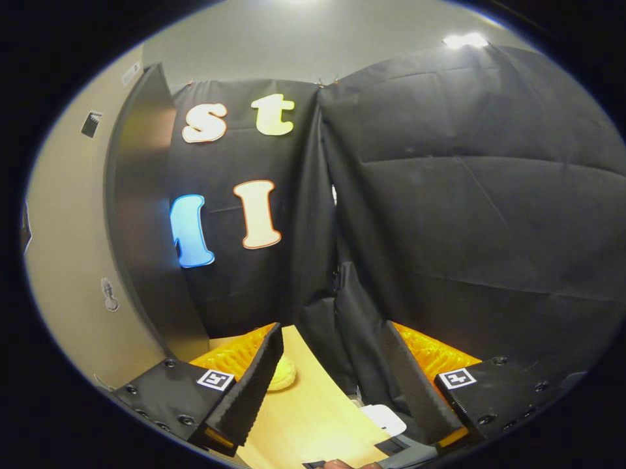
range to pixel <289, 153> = 88.4 centimetres
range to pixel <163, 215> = 45.0 centimetres
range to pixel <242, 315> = 83.1 centimetres
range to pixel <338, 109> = 77.9 centimetres
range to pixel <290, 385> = 48.3 centimetres
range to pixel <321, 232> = 92.5 centimetres
